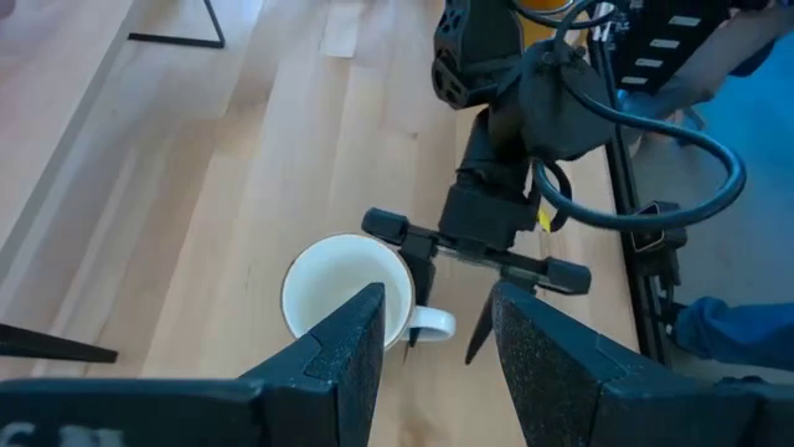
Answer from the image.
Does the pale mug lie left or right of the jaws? Left
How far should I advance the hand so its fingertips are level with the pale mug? 17.5 cm
